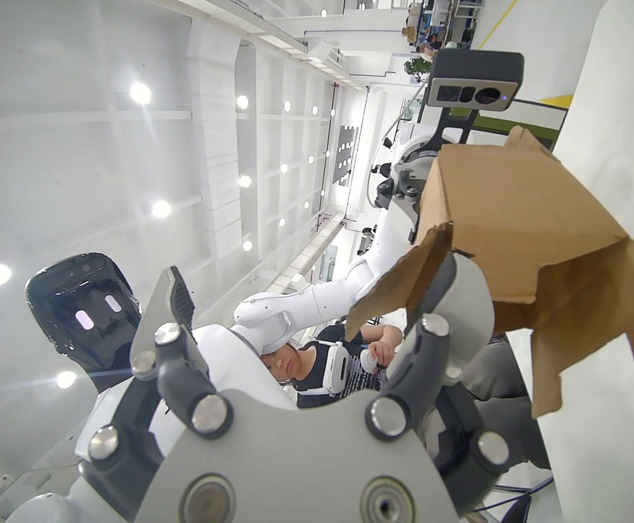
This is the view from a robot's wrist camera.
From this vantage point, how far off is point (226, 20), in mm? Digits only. 3538
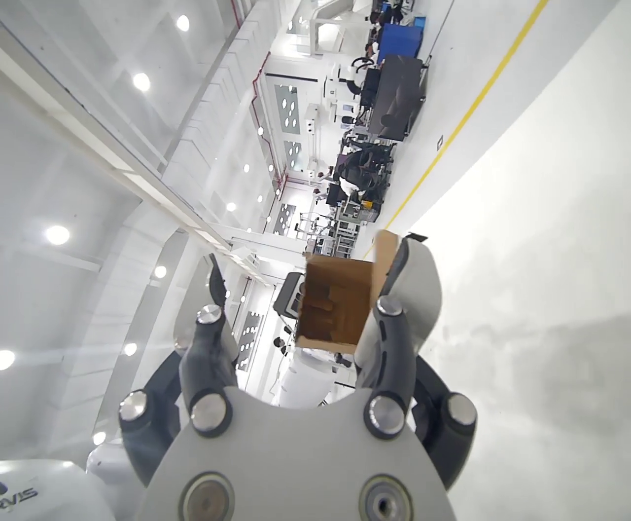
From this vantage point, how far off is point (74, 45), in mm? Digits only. 2624
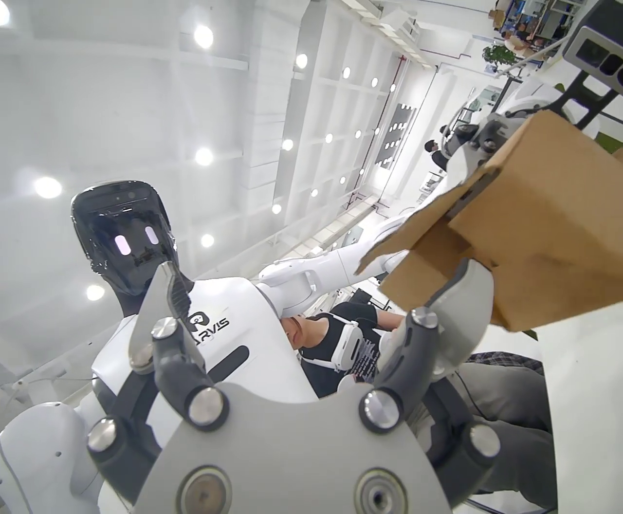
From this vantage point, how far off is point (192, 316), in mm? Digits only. 346
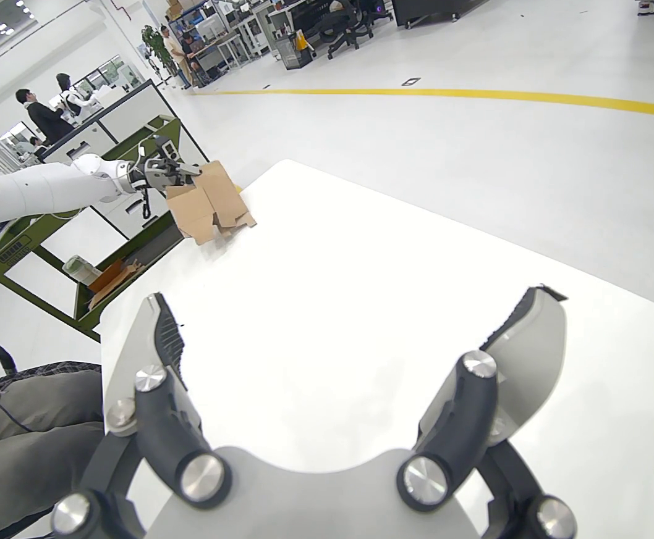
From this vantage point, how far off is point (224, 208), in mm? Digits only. 643
